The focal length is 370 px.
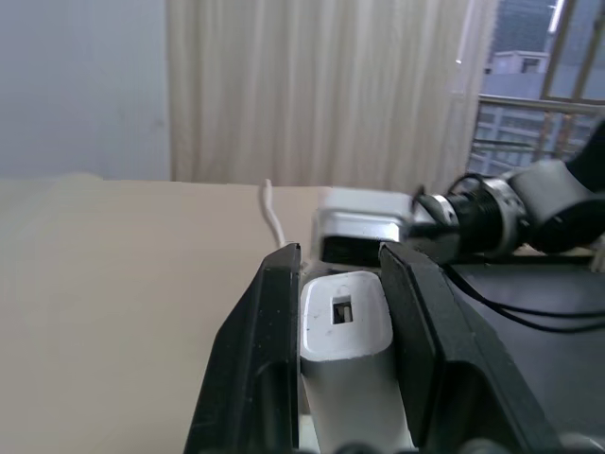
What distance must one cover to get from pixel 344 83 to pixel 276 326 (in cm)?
142.1

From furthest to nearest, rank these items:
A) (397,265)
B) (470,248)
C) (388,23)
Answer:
1. (388,23)
2. (470,248)
3. (397,265)

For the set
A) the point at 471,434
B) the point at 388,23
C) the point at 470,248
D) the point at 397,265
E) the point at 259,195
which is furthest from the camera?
the point at 388,23

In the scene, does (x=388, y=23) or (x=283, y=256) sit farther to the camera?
(x=388, y=23)

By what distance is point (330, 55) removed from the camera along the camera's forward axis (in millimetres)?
1315

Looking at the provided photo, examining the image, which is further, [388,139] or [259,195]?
[388,139]

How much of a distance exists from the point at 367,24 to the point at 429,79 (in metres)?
0.312

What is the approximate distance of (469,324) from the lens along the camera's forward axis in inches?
2.54

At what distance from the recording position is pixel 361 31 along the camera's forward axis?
1.286 meters

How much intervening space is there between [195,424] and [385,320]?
46 mm

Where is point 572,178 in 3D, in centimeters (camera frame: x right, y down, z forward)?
(21.0, -3.9, 28.2)

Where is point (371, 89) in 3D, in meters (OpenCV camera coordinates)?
(0.261, -0.524, 1.387)

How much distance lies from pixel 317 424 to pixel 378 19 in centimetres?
144.5

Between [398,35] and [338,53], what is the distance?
220 millimetres

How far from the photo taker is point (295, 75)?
52.83 inches

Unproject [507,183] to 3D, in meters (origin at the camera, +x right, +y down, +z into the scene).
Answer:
(0.175, -0.038, 0.312)

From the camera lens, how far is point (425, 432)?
0.220 ft

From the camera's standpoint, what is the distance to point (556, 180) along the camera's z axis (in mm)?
288

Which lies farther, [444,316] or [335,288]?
[335,288]

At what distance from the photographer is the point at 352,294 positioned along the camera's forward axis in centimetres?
9.2

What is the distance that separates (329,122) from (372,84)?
21.2cm

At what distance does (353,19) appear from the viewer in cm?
127.3

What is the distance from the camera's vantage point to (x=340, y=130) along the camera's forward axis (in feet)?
4.733
